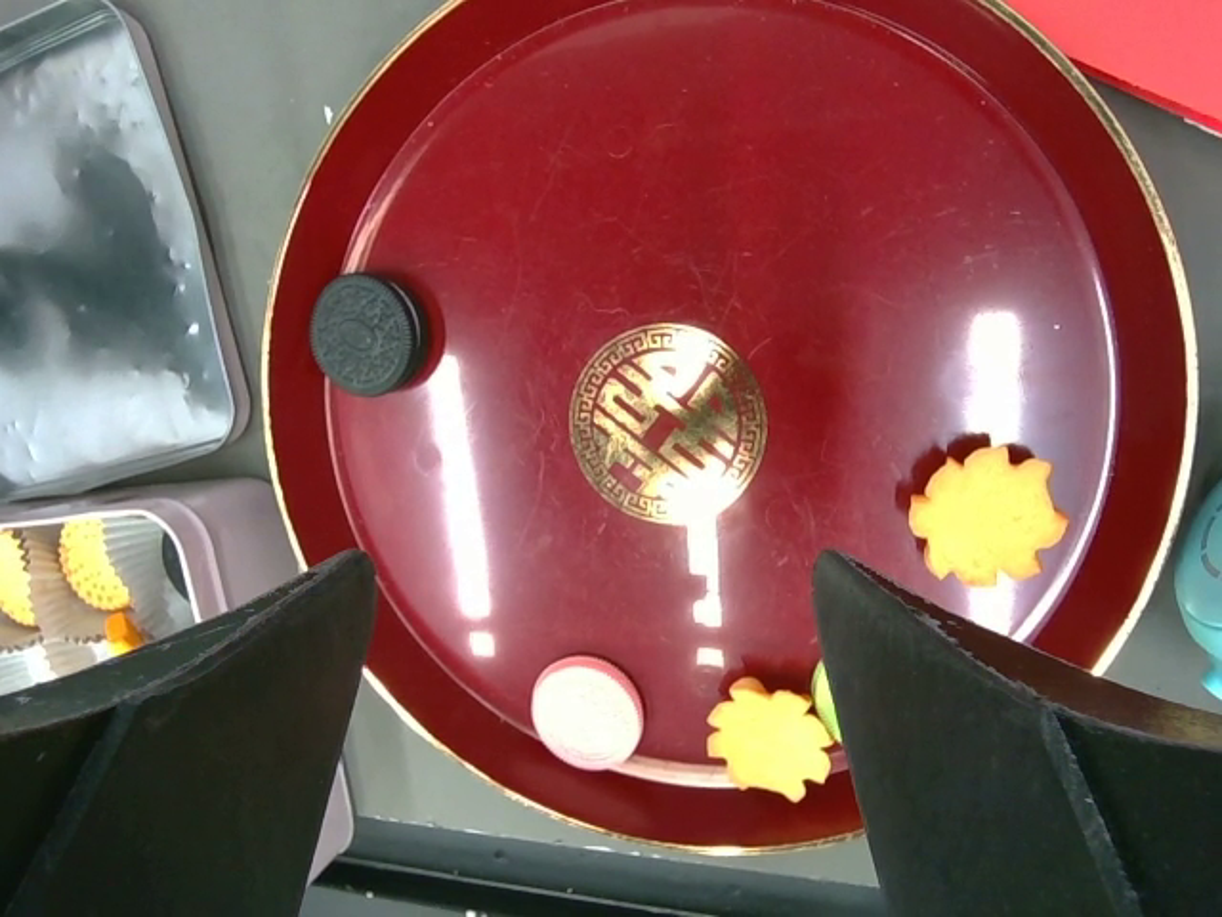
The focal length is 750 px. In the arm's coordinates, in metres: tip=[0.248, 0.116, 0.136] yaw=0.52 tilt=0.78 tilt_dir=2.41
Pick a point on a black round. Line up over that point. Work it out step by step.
Black round: pixel (367, 329)
Where the gripper would land: (698, 477)
Gap right in the image ~ -0.121 m
Gap up in the image ~ 0.051 m
Image right, in the arm's axes = (cos(yaw), sin(yaw)) = (cos(0.52), sin(0.52)) = (0.868, 0.497)
Image up, in the arm's axes = (-sin(yaw), cos(yaw)) = (-0.497, 0.868)
Move = gap right * image right + gap up * image up = -0.121 * (0.868, 0.497) + 0.051 * (-0.497, 0.868) = (-0.130, -0.016) m
Target = tip + move = (0.248, 0.116) + (-0.130, -0.016) = (0.118, 0.100) m
Length of the move = sqrt((-0.130)**2 + (-0.016)**2) = 0.131 m
Lined up already (within 0.02 m)? 0.131 >= 0.02, so no
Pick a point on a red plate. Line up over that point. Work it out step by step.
Red plate: pixel (770, 253)
Where the gripper would land: (698, 477)
Gap right in the image ~ 0.023 m
Gap up in the image ~ 0.076 m
Image right, in the arm's axes = (cos(yaw), sin(yaw)) = (cos(0.52), sin(0.52)) = (0.868, 0.497)
Image up, in the arm's axes = (-sin(yaw), cos(yaw)) = (-0.497, 0.868)
Move = gap right * image right + gap up * image up = 0.023 * (0.868, 0.497) + 0.076 * (-0.497, 0.868) = (-0.018, 0.077) m
Target = tip + move = (0.248, 0.116) + (-0.018, 0.077) = (0.230, 0.193) m
Length of the move = sqrt((-0.018)**2 + 0.077**2) = 0.079 m
Lined up already (within 0.02 m)? 0.079 >= 0.02, so no
